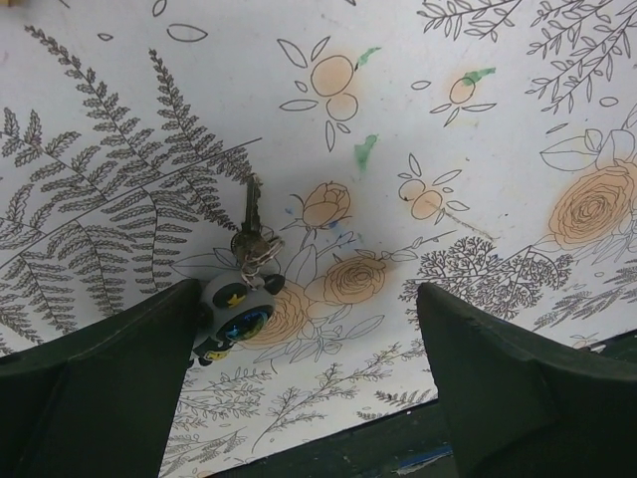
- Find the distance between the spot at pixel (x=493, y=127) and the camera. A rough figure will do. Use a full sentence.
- By my estimate, the spot at pixel (x=493, y=127) is 13 cm from the camera.
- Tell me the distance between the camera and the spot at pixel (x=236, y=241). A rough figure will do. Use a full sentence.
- Looking through the camera, the spot at pixel (x=236, y=241) is about 14 cm away.
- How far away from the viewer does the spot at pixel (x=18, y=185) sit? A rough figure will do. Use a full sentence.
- The scene depth at the spot at pixel (x=18, y=185) is 12 cm.
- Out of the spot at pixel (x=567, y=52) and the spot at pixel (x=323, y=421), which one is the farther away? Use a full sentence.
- As for the spot at pixel (x=567, y=52) and the spot at pixel (x=323, y=421), the farther away is the spot at pixel (x=323, y=421).
